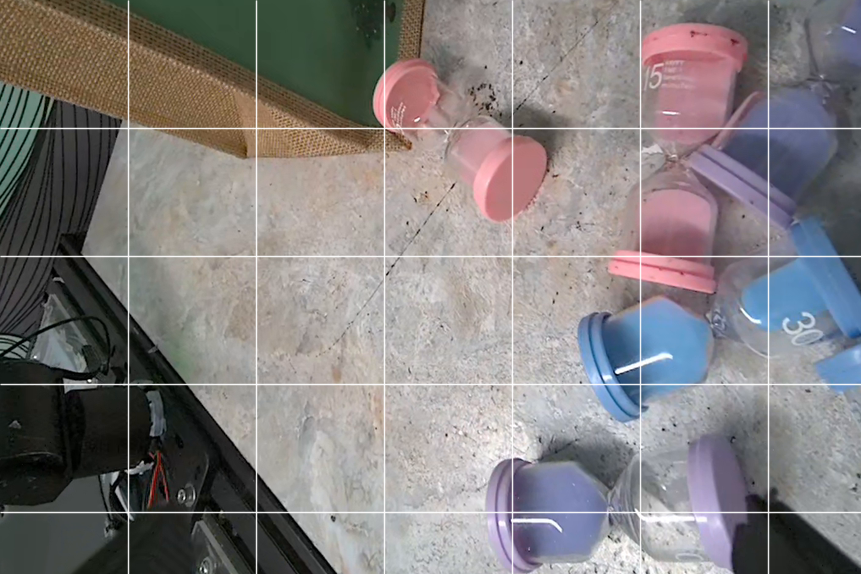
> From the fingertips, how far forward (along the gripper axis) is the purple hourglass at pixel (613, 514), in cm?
Approx. 10.0 centimeters.
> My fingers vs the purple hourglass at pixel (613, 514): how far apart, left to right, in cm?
Right 6.9 centimeters.
